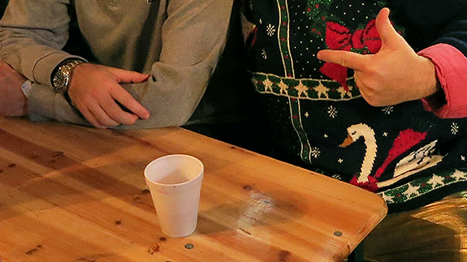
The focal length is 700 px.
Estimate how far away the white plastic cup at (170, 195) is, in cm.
116.0
